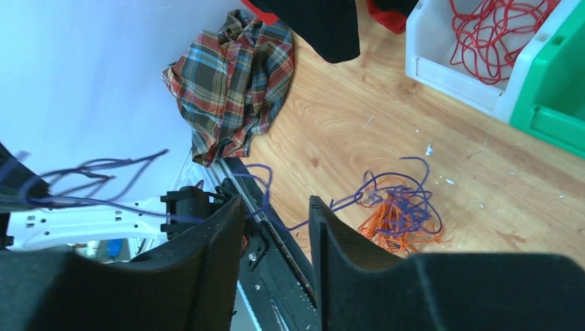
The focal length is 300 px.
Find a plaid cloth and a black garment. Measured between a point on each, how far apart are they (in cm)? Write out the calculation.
Plaid cloth: pixel (230, 75), depth: about 51.7 cm
Black garment: pixel (321, 20), depth: about 27.1 cm
Gap across the image: about 13.4 cm
Depth gap = 51.7 - 27.1 = 24.6 cm
Distance = sqrt(gap across the image^2 + depth gap^2) = sqrt(13.4^2 + 24.6^2) = 28.0 cm
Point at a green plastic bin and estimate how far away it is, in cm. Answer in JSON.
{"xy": [549, 109], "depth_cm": 22.6}
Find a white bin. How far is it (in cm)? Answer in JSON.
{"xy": [431, 41], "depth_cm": 31.1}
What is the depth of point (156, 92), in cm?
66.8
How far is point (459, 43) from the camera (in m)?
0.323
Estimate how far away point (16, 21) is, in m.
0.495
